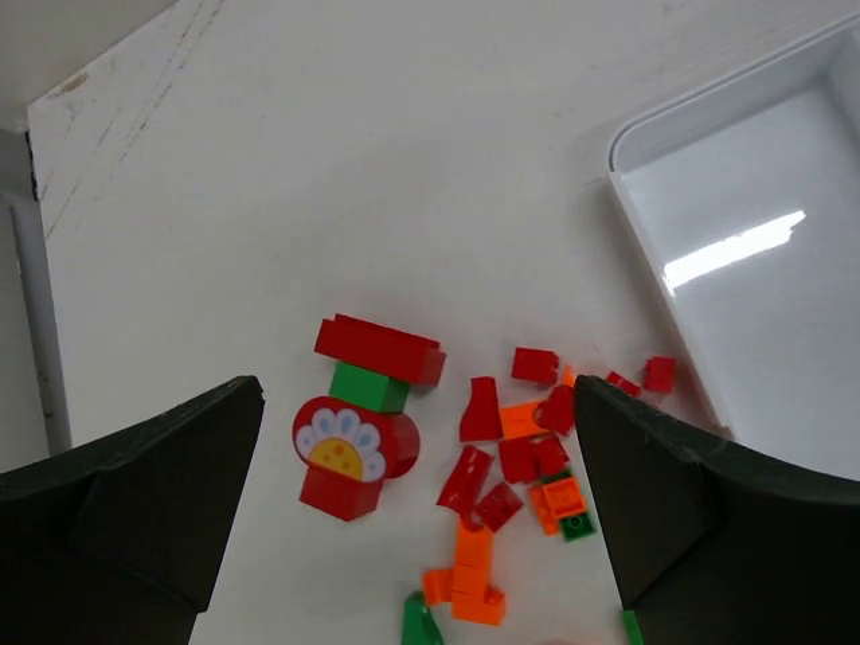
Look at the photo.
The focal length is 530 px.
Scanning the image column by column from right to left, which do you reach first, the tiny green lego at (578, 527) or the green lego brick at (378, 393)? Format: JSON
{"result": "the tiny green lego"}

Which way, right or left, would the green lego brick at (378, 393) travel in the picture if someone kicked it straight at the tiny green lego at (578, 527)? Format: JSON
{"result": "right"}

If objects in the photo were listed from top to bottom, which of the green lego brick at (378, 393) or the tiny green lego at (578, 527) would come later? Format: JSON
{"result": "the tiny green lego"}

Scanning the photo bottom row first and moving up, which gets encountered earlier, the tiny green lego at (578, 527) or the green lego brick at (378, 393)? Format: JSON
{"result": "the tiny green lego"}

